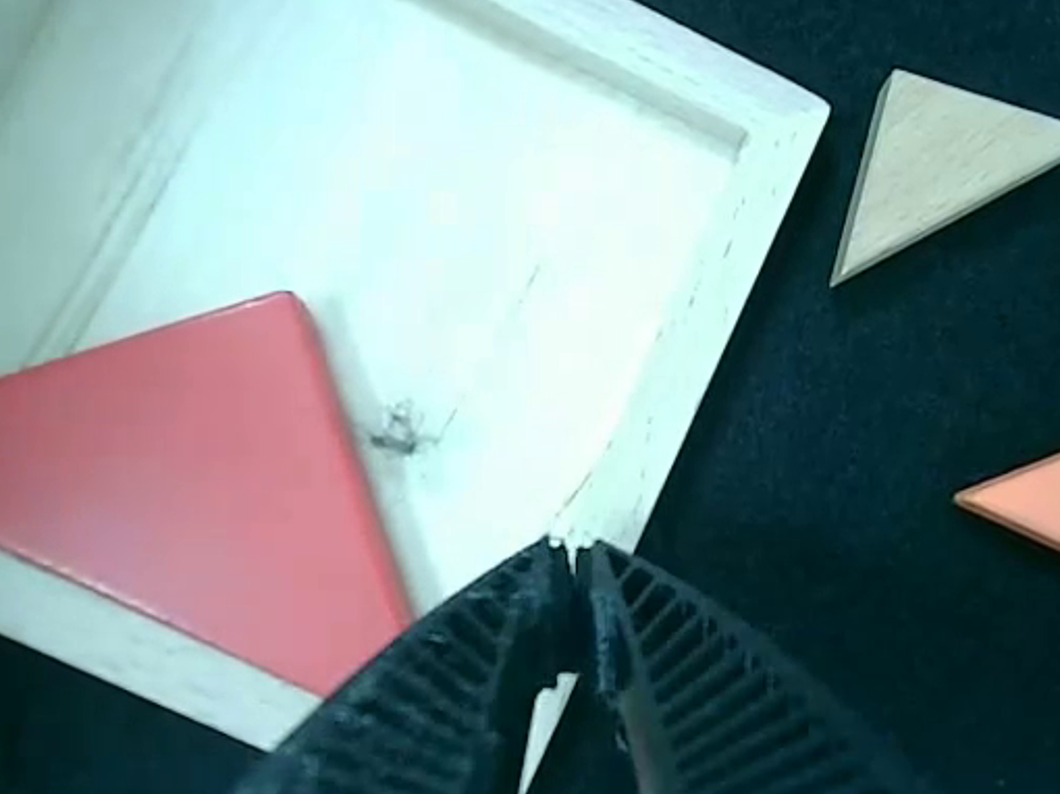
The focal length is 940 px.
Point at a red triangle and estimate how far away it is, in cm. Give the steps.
Position in the image: (183, 481)
Endpoints: (127, 339), (227, 652)
Size in the image = √((227 − 127)² + (652 − 339)²) = 329 px
Actual size ≈ 5.0 cm
Depth = focal length × actual size / size in the image = 940 × 5.0 / 329 = 14.3 cm
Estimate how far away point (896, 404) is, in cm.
15.5
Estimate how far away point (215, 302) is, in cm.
14.9
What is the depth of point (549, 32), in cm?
15.2
